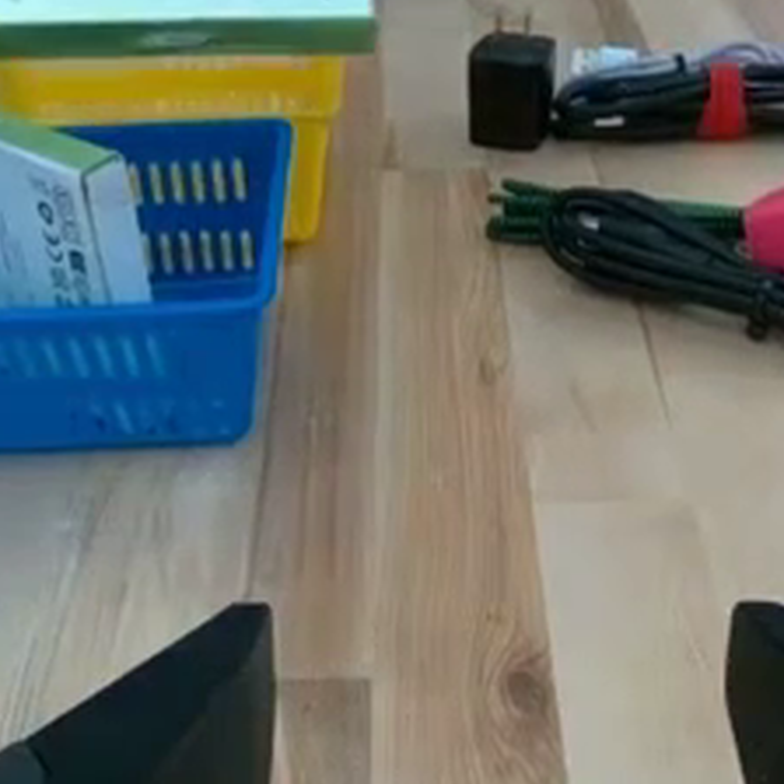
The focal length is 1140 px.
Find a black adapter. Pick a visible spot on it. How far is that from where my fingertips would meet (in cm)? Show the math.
Where the fingertips would meet: pixel (516, 657), depth ≈ 11.0 cm
Black adapter: pixel (516, 61), depth ≈ 46.2 cm
Ahead = object depth - fingertip depth = 46.2 - 11.0 = 35.2 cm
Right of the fingertips ≈ 3.3 cm
Down from the fingertips ≈ -18.1 cm
Distance = √(ahead² + right² + down²) = √(35.2² + 3.3² + (-18.1)²) = 39.7 cm
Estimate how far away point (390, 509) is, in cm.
32.2
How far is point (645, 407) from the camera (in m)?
0.35
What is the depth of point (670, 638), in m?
0.28
